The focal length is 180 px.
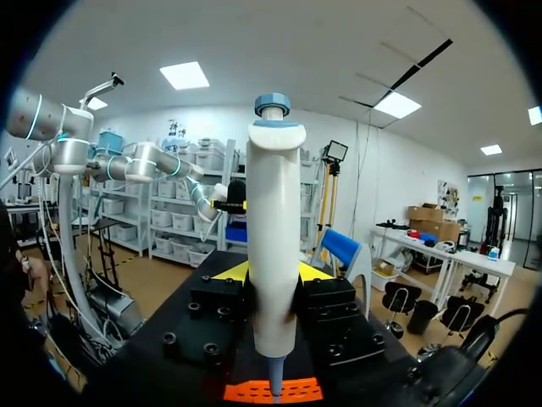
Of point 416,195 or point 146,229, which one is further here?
point 416,195

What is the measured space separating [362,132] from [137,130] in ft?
14.321

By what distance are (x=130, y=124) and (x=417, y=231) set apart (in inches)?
242.37

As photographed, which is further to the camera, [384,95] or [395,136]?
[395,136]

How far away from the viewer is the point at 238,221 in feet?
8.814

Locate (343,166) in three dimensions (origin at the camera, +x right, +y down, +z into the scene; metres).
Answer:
(1.138, -0.525, 2.781)

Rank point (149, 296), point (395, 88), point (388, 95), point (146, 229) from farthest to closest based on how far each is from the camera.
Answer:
1. point (146, 229)
2. point (388, 95)
3. point (395, 88)
4. point (149, 296)

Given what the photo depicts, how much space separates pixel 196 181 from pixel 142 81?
91.83 inches

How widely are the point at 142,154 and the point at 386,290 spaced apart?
5.716 ft

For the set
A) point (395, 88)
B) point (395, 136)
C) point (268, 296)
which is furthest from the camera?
point (395, 136)

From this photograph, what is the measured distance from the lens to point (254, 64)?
1669 millimetres

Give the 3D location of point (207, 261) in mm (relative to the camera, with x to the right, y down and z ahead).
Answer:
(-353, 333, 856)

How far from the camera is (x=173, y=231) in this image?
2136mm

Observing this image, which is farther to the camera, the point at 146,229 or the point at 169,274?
the point at 146,229

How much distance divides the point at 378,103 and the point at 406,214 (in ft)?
7.239

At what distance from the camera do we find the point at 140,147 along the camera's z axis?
597 mm

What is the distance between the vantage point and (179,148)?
7.074 ft

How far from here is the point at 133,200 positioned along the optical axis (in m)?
2.574

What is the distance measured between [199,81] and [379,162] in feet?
10.649

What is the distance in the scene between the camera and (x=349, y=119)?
279.1 centimetres

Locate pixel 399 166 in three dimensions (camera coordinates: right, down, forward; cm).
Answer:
(243.5, -61.9, 283.9)

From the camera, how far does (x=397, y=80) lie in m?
1.414

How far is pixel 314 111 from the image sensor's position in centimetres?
274.4
